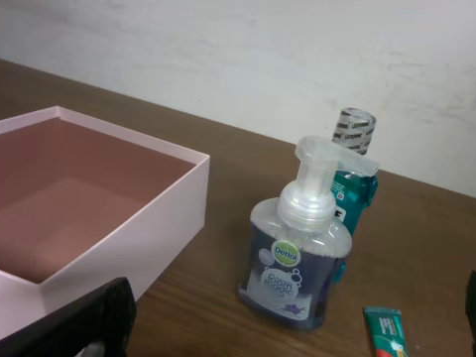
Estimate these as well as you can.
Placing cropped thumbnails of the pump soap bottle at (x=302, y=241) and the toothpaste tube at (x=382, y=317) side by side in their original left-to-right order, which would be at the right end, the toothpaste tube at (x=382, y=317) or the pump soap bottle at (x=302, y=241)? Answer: The toothpaste tube.
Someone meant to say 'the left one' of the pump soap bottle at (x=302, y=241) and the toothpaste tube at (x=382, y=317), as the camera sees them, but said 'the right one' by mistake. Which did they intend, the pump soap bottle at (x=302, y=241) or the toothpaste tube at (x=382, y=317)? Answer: The pump soap bottle.
